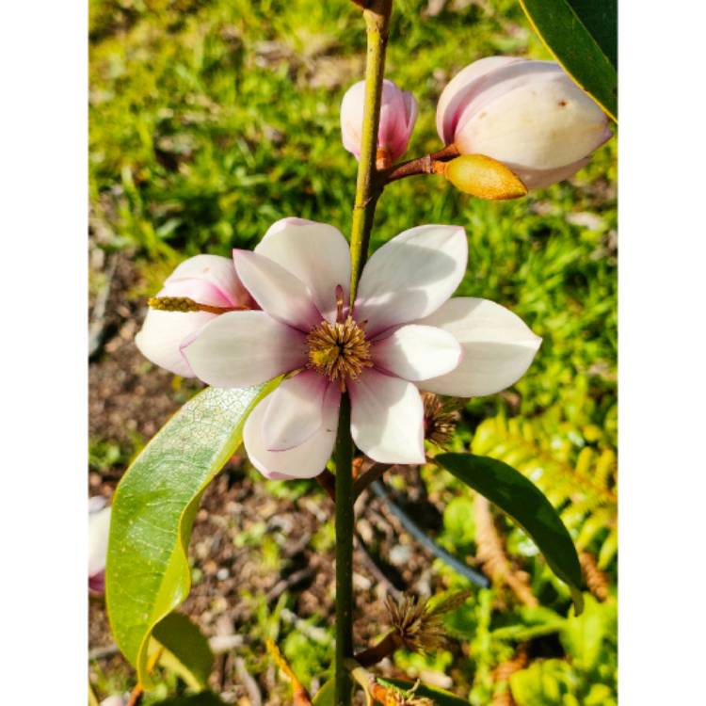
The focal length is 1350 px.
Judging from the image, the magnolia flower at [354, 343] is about 8.2 cm long.
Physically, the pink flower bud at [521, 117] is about 4.2 cm in length.
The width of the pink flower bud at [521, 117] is 2.7 cm.
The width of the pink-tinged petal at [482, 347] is 2.5 cm.
